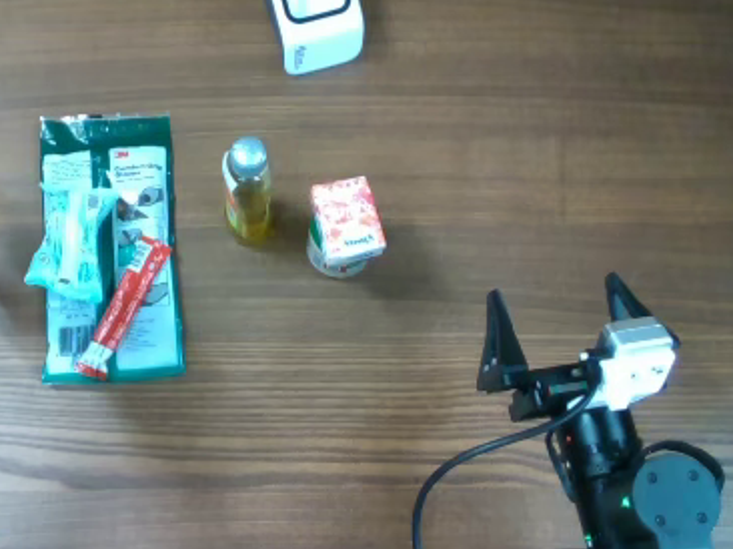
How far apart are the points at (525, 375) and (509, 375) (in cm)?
1.2
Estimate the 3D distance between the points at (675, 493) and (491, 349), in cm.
18.5
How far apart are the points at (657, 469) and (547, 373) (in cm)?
11.1
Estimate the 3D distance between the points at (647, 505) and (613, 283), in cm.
21.1
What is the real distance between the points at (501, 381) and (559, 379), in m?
0.042
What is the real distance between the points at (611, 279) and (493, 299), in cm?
10.0
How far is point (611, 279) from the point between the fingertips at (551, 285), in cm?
4.8
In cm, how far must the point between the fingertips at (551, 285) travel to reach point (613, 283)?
4.8
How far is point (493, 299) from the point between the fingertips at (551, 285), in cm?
5.3
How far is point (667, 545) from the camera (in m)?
0.574
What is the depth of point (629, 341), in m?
0.742
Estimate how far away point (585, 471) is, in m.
0.670
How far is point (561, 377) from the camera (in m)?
0.678
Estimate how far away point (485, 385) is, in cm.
71.7
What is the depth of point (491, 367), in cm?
73.3
